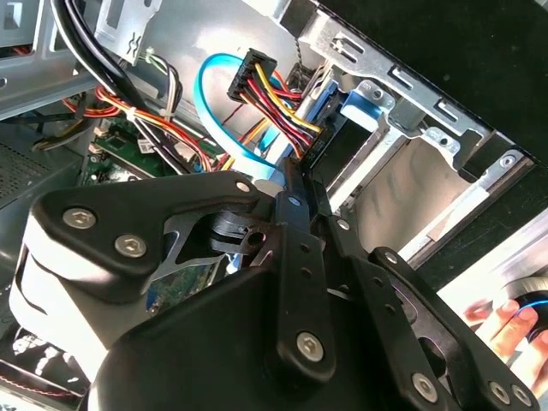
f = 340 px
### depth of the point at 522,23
10.7 cm

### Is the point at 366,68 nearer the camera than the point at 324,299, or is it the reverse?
The point at 324,299

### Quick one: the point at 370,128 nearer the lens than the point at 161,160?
Yes

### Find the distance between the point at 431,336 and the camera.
9.9 cm

